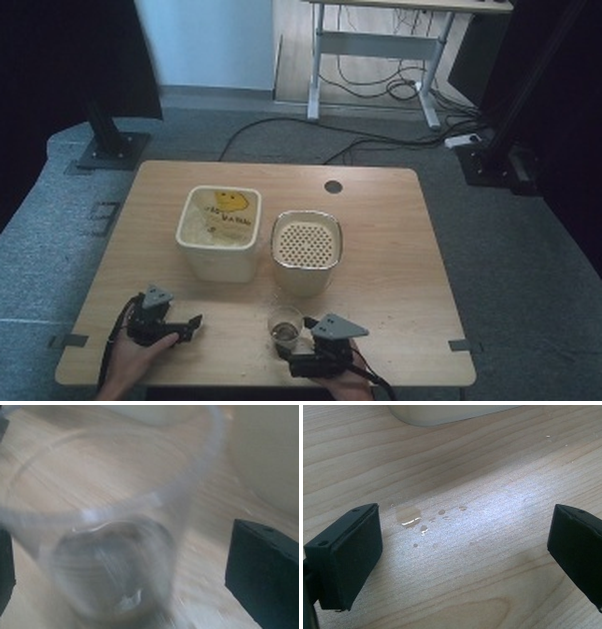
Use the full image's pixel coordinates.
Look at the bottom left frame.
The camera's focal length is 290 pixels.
How far is the spot at pixel (18, 617) from where the picture was taken? In m, please.
0.139 meters

How far away does the spot at pixel (189, 554) sit from the point where this was shot? In m, please.
0.162 meters

The spot at pixel (209, 500) is how far from the camera? In m, please.
0.190 meters

Let me know how far beyond the spot at pixel (203, 557) the spot at pixel (245, 471) sits along the viewing direction. In m, please.
0.027 meters

How far is the spot at pixel (259, 429) from me, looking through this camera? In m, please.
0.167 meters

Range to the spot at pixel (255, 497)? In m, please.
0.190 meters

how far is the spot at pixel (203, 557) from the spot at pixel (245, 471) in real life
In m, please.
0.063 meters

